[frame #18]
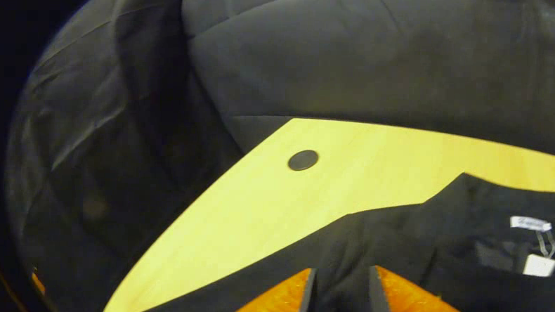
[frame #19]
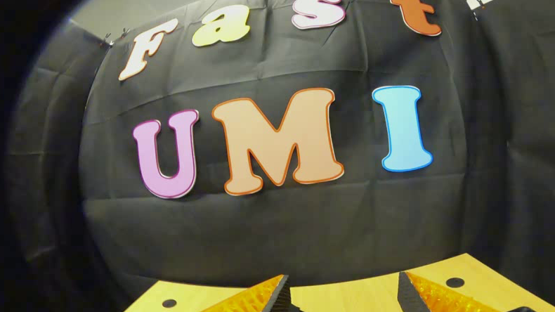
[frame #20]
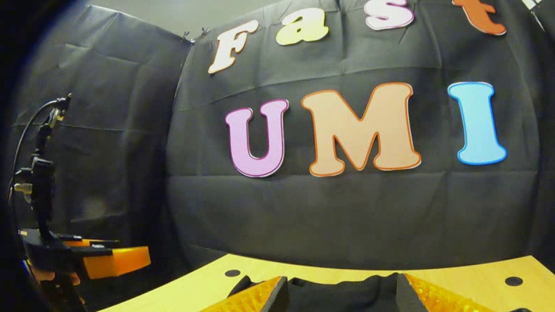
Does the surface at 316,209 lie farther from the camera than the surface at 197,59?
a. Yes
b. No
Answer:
b.
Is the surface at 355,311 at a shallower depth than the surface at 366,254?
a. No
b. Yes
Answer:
b.
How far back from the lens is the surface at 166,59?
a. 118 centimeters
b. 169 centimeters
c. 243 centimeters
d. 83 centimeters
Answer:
a.
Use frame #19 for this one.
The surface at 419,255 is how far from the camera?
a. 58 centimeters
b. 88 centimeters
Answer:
a.
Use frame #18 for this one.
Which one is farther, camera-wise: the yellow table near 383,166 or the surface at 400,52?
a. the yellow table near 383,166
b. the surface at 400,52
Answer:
b.
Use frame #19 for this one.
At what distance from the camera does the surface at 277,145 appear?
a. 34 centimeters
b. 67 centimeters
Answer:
b.
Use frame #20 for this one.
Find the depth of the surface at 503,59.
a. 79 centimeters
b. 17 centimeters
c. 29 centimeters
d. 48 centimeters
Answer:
d.
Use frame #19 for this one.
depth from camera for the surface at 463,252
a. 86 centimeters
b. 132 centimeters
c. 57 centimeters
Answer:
c.
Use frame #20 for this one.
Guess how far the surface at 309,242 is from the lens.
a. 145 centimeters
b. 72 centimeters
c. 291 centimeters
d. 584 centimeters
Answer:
b.
